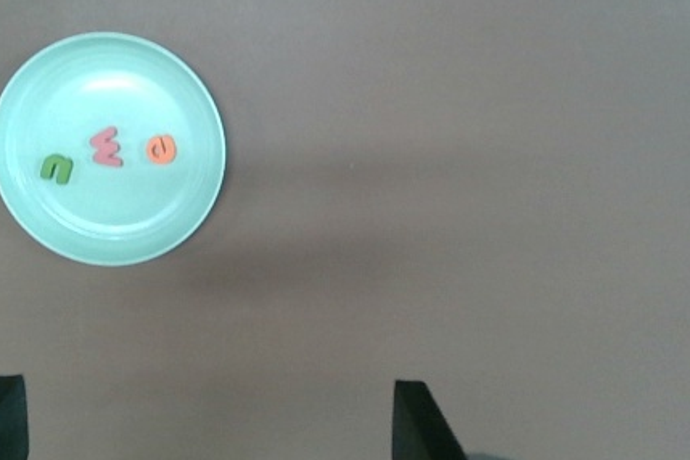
> Work out how much the end effector should move sideways and vertically to point at the blue plate near column 108, row 131.
left by 11.4 cm; up by 4.6 cm
> Advance the TCP 21 cm along its approach direction: would it remain short of the blue plate near column 108, row 131?
yes
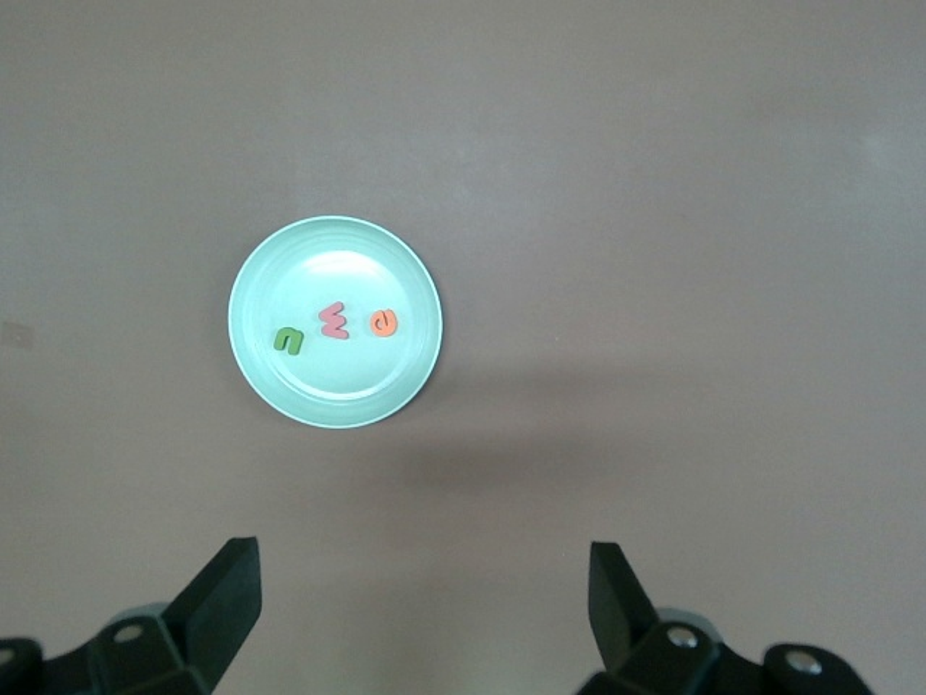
> Work out how much the end effector should move sideways and vertically to point at the blue plate near column 336, row 325.
left by 11.1 cm; up by 4.0 cm
> Advance the TCP 80 cm along its approach direction: would it remain short of the blue plate near column 336, row 325?
no
